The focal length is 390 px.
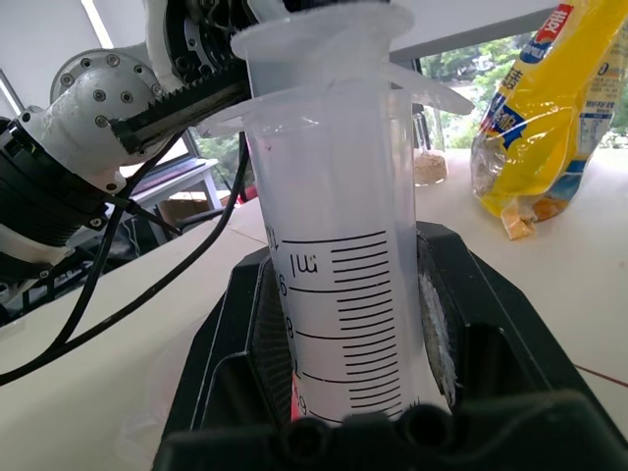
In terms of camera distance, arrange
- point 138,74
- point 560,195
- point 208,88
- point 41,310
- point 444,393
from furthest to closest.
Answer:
point 41,310 → point 560,195 → point 138,74 → point 208,88 → point 444,393

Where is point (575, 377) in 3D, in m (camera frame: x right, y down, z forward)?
(0.042, 0.022, 0.060)

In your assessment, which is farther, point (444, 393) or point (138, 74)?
point (138, 74)

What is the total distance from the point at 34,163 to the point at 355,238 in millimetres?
181

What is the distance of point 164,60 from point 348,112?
96mm

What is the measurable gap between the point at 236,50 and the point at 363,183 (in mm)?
37

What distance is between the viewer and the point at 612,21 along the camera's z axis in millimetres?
286

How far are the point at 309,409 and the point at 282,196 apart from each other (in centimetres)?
5.0

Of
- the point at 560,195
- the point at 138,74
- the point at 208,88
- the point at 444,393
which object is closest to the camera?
the point at 444,393

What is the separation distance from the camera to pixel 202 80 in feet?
0.38

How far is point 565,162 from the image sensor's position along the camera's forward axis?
316 mm

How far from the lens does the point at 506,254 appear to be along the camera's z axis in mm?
361

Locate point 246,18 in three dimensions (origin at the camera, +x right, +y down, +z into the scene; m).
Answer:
(-0.019, -0.067, 0.118)

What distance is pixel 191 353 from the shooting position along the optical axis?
65mm

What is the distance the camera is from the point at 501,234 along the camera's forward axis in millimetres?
390

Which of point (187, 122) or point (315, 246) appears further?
point (187, 122)

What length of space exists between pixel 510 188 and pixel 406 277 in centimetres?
31.7

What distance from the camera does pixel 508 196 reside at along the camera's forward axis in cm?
35.4

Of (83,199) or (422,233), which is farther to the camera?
(83,199)

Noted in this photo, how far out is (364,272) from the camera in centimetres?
7.7

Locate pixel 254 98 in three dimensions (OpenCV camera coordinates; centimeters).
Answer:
(-1.1, -2.6, 7.5)

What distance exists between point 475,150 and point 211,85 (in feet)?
1.11

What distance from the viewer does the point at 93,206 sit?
0.21 meters
